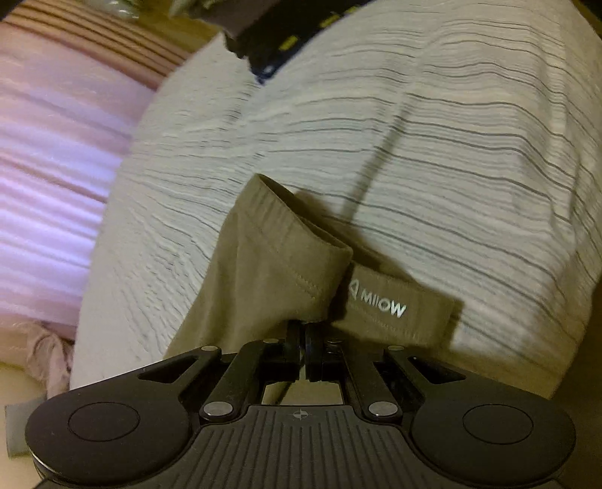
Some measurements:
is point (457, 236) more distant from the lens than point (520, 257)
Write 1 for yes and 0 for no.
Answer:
1
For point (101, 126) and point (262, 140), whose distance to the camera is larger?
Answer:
point (101, 126)
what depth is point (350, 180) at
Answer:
0.202 m
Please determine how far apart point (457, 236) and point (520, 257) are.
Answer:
0.040 m
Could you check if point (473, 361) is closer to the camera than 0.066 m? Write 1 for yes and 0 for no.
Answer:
0
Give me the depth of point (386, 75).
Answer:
0.196 m
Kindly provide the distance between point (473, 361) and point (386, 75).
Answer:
0.228 m
